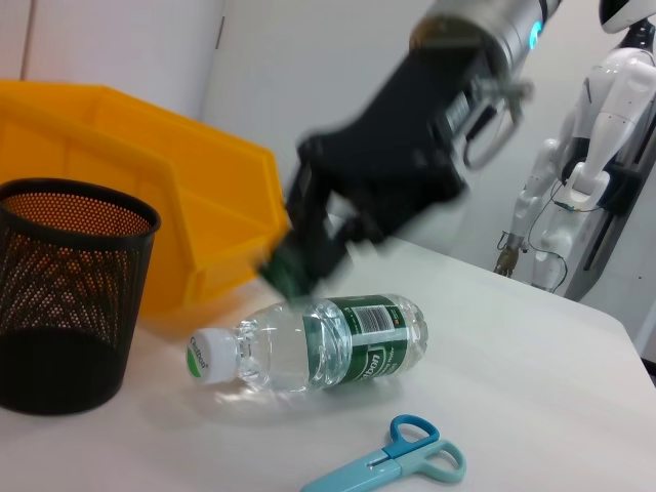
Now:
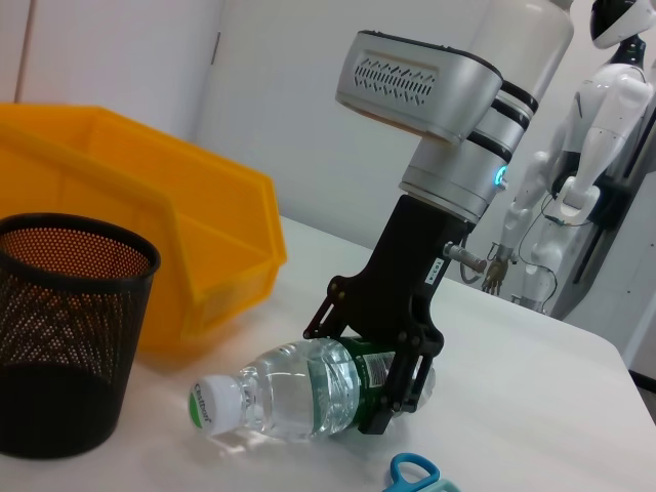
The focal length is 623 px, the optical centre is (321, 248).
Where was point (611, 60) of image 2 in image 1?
[620, 45]
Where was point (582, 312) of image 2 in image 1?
[593, 298]
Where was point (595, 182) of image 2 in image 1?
[604, 168]
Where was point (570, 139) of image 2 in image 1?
[579, 125]
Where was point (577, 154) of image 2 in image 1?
[586, 140]
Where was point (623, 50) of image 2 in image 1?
[632, 34]
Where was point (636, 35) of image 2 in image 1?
[645, 19]
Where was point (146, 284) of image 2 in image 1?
[145, 243]
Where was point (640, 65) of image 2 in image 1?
[649, 48]
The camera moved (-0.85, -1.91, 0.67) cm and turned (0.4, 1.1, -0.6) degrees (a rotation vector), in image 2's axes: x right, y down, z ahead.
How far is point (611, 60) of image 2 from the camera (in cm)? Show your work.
In image 1: (620, 45)
Lens distortion: small
With the camera's turn undone = (620, 45) rotated by (-0.4, -1.1, 0.6) degrees = (607, 55)
Disparity in y = 55 - 60 = -5 px, too small to triangulate
Estimated depth ≈ 191.3 cm
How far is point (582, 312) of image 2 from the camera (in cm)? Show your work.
In image 1: (593, 298)
Lens distortion: small
With the camera's turn undone = (593, 298) rotated by (-0.4, -1.1, 0.6) degrees = (578, 305)
Disparity in y = 305 - 312 = -7 px, too small to triangulate
Estimated depth ≈ 195.5 cm
